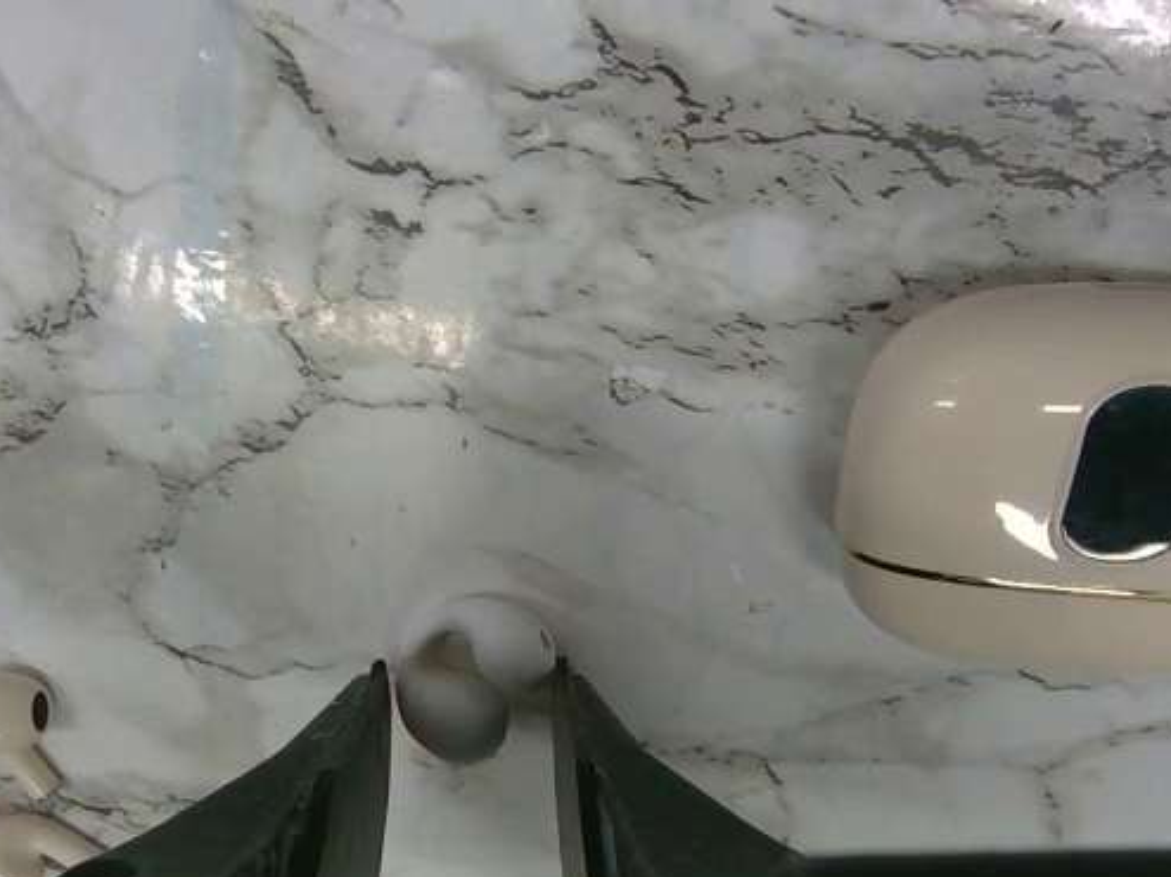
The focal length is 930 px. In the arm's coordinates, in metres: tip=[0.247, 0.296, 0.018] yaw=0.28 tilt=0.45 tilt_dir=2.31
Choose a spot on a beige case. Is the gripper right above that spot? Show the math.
Beige case: pixel (980, 401)
Where the gripper would land: (471, 696)
Offset right in the picture ~ 0.061 m
Offset up in the picture ~ 0.056 m
Picture right, in the arm's axes = (cos(yaw), sin(yaw)) = (cos(0.28), sin(0.28)) = (0.961, 0.276)
Picture up, in the arm's axes = (-sin(yaw), cos(yaw)) = (-0.276, 0.961)
Move = offset right * picture right + offset up * picture up = 0.061 * (0.961, 0.276) + 0.056 * (-0.276, 0.961) = (0.043, 0.071) m
New position = tip + move = (0.247, 0.296) + (0.043, 0.071) = (0.290, 0.367) m
Distance to move = sqrt(0.043**2 + 0.071**2) = 0.083 m
Lined up (within 0.02 m)? 0.083 >= 0.02, so no
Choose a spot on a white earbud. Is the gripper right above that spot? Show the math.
White earbud: pixel (472, 653)
Where the gripper would land: (471, 696)
Offset right in the picture ~ 0.000 m
Offset up in the picture ~ 0.007 m
Picture right, in the arm's axes = (cos(yaw), sin(yaw)) = (cos(0.28), sin(0.28)) = (0.961, 0.276)
Picture up, in the arm's axes = (-sin(yaw), cos(yaw)) = (-0.276, 0.961)
Move = offset right * picture right + offset up * picture up = 0.000 * (0.961, 0.276) + 0.007 * (-0.276, 0.961) = (-0.002, 0.007) m
New position = tip + move = (0.247, 0.296) + (-0.002, 0.007) = (0.245, 0.303) m
Distance to move = sqrt((-0.002)**2 + 0.007**2) = 0.007 m
Lined up (within 0.02 m)? 0.007 < 0.02, so yes
